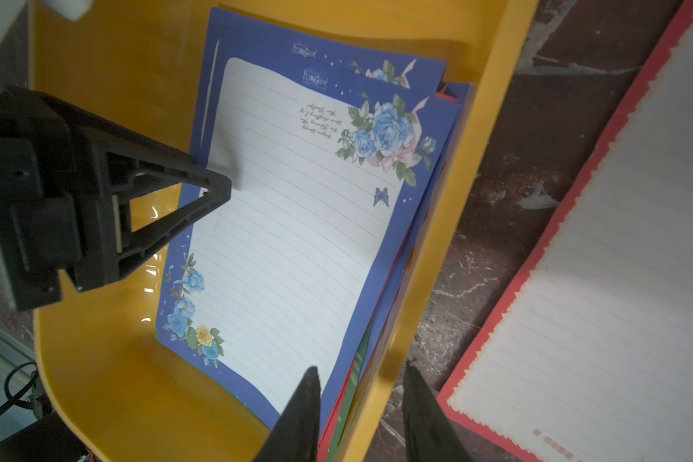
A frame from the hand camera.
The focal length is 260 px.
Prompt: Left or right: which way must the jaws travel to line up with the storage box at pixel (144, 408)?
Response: left

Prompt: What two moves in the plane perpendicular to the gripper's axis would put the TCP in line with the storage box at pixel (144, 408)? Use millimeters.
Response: 179 to the left, 132 down

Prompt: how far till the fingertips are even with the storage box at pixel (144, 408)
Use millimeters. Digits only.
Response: 69

